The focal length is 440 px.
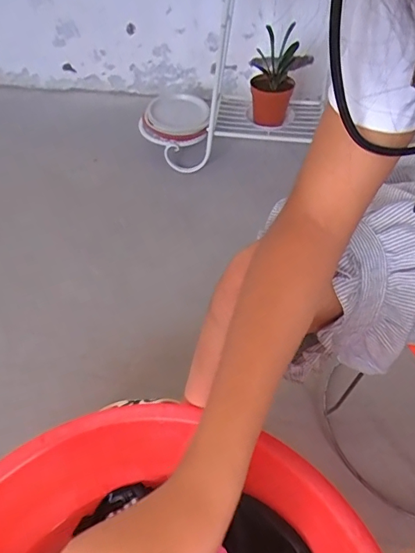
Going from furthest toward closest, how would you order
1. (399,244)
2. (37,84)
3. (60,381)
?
1. (37,84)
2. (60,381)
3. (399,244)

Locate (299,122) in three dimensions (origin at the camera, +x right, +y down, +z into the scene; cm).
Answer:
(24.6, -41.3, 117.2)

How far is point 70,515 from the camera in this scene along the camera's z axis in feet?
2.132

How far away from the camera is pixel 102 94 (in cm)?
146.0

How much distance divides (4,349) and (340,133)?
822 mm

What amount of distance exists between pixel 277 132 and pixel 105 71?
24.29 inches

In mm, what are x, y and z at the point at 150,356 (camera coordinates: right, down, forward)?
(-113, 158, 858)

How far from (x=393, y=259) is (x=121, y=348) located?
61.7 cm

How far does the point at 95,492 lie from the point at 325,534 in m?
0.339

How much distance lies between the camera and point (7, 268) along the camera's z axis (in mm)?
1362

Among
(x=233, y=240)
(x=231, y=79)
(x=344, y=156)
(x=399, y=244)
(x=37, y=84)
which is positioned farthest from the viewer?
(x=37, y=84)

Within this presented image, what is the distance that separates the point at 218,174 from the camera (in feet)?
3.825

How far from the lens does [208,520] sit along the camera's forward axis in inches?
8.57

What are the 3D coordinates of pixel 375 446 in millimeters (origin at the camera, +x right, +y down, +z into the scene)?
(293, 297, 761)

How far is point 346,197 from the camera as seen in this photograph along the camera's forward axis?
0.328m

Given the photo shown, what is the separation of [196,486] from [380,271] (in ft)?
0.931

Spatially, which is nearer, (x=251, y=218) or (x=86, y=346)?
(x=86, y=346)

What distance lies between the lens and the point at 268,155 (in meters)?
1.153

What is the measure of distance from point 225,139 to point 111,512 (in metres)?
0.902

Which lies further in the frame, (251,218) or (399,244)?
(251,218)

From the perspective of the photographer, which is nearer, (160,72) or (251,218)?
(251,218)

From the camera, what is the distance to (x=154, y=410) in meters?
0.602

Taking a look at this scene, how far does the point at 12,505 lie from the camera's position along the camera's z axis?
1.894 feet
